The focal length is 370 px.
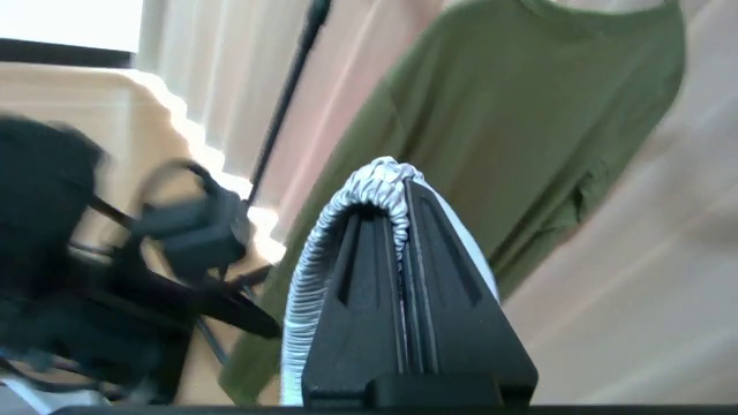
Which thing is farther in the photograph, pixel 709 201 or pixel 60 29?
pixel 60 29

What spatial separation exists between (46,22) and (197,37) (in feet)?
2.887

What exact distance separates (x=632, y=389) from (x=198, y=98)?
52.85 inches

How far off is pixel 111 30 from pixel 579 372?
72.07 inches

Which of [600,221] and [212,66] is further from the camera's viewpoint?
[212,66]

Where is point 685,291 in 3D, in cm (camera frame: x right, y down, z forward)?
(49.5, 12.5, 57.6)

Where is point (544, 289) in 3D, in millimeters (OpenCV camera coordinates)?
(347, 155, 729)

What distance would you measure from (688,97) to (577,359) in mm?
489

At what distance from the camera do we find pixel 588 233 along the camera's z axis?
0.653 metres

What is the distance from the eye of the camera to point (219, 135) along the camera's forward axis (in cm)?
121.0

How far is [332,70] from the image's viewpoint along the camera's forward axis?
0.841 metres

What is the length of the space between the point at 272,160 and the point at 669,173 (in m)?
0.871

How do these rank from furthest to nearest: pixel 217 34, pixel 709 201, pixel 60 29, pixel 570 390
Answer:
1. pixel 60 29
2. pixel 217 34
3. pixel 570 390
4. pixel 709 201

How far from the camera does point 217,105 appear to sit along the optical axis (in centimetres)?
116.4

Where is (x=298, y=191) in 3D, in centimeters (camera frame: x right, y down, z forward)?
(-19.6, -5.3, 106.6)

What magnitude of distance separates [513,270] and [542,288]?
21.0cm

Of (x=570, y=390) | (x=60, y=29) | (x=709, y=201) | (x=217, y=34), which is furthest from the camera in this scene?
(x=60, y=29)

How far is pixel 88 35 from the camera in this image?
1460 mm

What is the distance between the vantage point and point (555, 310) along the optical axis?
2.375ft

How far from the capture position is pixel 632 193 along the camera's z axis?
0.595 m

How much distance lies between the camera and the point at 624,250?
0.621 m

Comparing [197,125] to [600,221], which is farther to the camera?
[197,125]

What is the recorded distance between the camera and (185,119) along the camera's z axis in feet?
4.256
